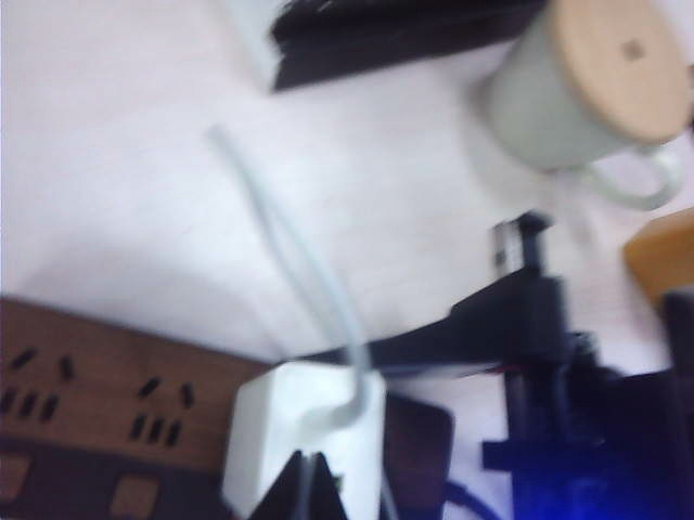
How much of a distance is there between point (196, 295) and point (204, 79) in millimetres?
111

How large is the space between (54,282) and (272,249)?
0.094 meters

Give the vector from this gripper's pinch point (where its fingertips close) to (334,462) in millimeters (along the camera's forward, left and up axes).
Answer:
(44, -3, -19)

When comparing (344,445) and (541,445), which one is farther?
(541,445)

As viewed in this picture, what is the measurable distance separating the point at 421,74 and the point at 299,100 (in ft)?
0.284

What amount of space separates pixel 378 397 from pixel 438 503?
100mm

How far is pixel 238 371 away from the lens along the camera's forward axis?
0.196m

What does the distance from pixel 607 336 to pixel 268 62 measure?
27.0cm

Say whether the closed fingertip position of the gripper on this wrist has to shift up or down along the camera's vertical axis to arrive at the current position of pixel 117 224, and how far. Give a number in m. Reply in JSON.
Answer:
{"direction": "up", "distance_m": 0.054}

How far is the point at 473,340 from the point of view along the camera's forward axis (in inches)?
6.22

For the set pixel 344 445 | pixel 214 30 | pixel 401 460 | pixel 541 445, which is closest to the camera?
pixel 344 445

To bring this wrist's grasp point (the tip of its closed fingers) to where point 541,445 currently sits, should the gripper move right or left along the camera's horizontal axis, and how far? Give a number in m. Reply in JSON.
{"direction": "right", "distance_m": 0.071}

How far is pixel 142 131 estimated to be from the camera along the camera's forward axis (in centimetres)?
23.4

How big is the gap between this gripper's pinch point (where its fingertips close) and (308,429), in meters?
0.047

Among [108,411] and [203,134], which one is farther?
[203,134]

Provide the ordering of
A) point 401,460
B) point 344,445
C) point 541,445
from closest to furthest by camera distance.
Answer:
point 344,445 → point 541,445 → point 401,460

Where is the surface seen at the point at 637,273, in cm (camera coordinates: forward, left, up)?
(34.1, -19.4, -0.8)

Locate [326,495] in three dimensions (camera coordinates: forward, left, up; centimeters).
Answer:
(8.2, 0.5, -3.9)

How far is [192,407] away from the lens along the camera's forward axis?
18.7 cm

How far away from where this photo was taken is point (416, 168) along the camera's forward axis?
11.53 inches

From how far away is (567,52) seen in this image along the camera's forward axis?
0.823 ft

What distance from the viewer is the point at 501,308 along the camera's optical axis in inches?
6.25

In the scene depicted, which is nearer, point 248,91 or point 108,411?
point 108,411

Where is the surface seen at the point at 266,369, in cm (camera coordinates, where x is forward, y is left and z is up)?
(20.1, 3.7, -4.4)

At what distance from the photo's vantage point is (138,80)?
238 millimetres

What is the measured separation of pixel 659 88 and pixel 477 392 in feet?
0.644

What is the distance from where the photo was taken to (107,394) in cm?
17.7
